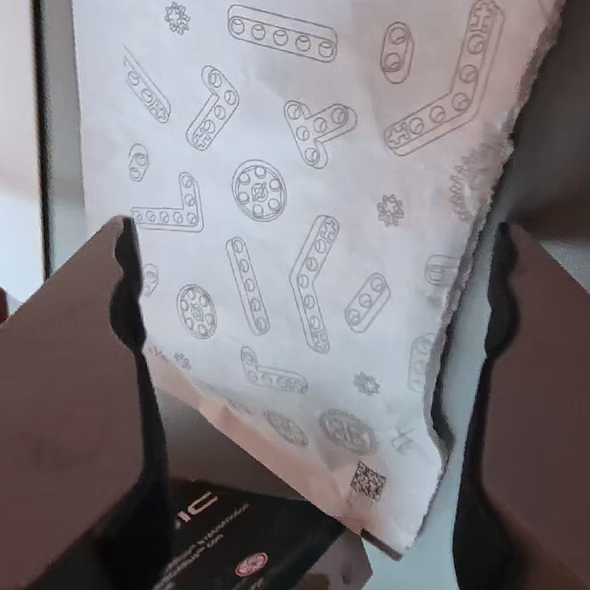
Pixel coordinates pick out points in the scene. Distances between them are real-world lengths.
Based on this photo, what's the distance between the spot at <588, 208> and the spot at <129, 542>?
0.115m
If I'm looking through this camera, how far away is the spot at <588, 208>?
0.135m
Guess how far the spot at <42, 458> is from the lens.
0.078m
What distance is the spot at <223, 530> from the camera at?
0.228m
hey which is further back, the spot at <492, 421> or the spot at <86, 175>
the spot at <86, 175>
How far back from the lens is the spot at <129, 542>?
0.071m
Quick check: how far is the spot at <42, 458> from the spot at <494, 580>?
0.056m
